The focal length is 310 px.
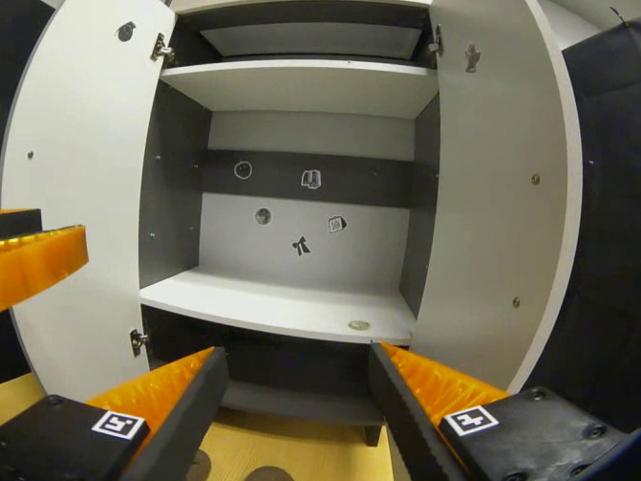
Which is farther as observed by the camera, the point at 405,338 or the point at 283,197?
the point at 283,197

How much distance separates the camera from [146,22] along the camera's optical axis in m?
0.318

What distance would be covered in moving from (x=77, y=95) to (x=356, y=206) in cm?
59.6

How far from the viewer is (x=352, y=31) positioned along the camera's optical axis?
0.498 metres

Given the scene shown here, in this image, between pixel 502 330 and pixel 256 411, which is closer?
pixel 502 330

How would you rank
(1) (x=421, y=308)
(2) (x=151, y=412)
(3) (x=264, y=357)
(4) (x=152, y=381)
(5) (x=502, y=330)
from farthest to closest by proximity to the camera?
(3) (x=264, y=357) → (1) (x=421, y=308) → (5) (x=502, y=330) → (4) (x=152, y=381) → (2) (x=151, y=412)

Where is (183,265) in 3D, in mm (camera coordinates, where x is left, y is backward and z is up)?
(316, -659, -71)

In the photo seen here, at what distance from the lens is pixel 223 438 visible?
1.512 feet

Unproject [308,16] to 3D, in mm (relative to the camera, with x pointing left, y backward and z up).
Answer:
(12, -435, 483)

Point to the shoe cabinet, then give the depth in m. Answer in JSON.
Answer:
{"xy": [300, 91], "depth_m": 0.522}

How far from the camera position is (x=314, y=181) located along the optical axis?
683mm

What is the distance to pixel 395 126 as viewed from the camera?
64.6 centimetres

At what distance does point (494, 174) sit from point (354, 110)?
46.4 cm

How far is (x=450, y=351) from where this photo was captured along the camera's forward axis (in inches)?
11.52

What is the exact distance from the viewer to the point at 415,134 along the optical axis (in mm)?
643

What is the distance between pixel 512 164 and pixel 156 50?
1.857ft

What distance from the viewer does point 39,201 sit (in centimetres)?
24.2

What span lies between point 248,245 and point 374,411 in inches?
19.87

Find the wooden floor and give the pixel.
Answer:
(338, 473)
